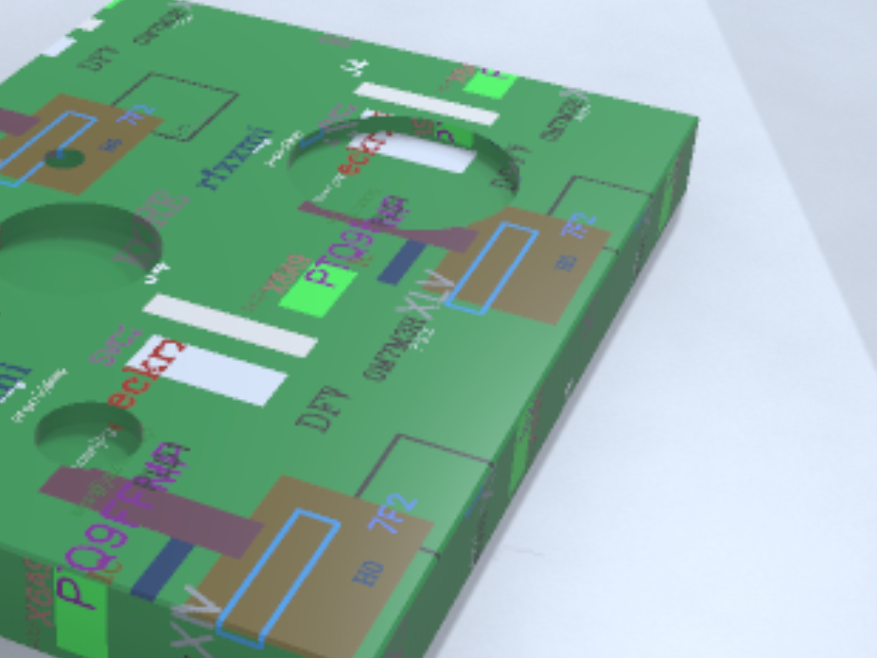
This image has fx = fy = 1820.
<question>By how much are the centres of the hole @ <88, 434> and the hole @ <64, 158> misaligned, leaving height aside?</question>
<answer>0.073 m</answer>
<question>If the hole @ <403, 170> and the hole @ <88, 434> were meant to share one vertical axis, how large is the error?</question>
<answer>0.085 m</answer>
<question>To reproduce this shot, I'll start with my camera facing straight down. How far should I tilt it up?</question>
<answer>56°</answer>
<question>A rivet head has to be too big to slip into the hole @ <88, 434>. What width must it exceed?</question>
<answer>0.014 m</answer>
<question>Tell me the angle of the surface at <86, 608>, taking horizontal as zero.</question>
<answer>90°</answer>
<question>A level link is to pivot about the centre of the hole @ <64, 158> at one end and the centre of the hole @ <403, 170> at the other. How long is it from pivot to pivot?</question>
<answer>0.055 m</answer>
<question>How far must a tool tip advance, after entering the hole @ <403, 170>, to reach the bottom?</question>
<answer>0.003 m</answer>
